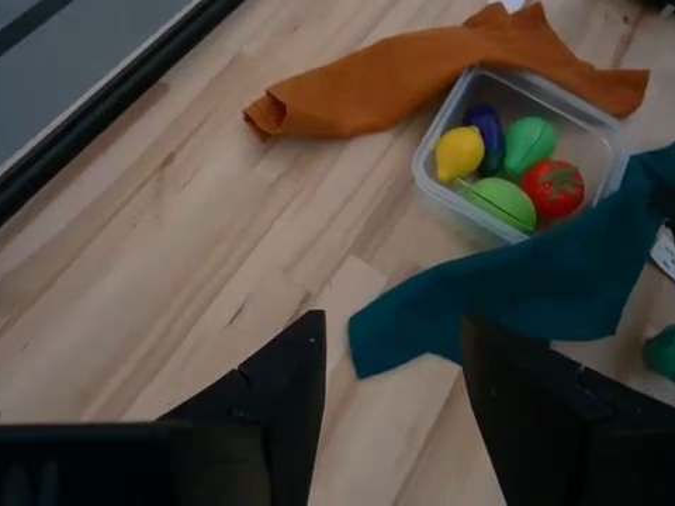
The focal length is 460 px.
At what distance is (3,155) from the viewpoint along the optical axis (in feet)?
4.435

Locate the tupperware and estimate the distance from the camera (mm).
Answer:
(436, 132), 396 mm

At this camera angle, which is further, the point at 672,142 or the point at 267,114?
the point at 672,142

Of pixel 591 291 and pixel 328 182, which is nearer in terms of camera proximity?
pixel 591 291

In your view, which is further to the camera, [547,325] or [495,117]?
[495,117]

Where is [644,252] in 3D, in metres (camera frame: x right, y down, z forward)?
(0.276, -0.001, 0.396)

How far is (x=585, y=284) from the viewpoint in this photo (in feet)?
1.157

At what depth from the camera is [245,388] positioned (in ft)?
0.222

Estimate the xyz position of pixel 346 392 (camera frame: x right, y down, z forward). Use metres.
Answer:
(0.008, 0.115, 0.372)

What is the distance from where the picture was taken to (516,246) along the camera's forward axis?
0.348 m

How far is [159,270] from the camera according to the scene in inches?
15.31

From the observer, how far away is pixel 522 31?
52.0 centimetres

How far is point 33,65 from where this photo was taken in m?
1.481

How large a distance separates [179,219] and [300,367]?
36.0cm

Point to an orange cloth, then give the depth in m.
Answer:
[393,76], 0.457 m

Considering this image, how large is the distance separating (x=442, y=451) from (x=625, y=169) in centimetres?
30.0

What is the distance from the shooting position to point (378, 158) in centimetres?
45.4

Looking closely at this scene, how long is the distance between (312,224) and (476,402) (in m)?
0.336

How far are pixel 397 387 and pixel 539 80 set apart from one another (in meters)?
0.314
